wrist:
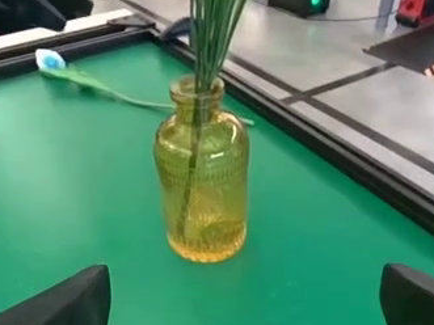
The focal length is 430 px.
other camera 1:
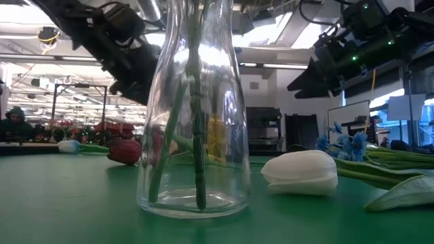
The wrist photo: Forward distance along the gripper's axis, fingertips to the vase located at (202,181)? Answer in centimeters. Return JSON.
{"estimate_cm": 16.0}
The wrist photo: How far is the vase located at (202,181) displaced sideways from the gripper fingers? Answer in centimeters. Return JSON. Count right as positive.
{"right_cm": -1.0}
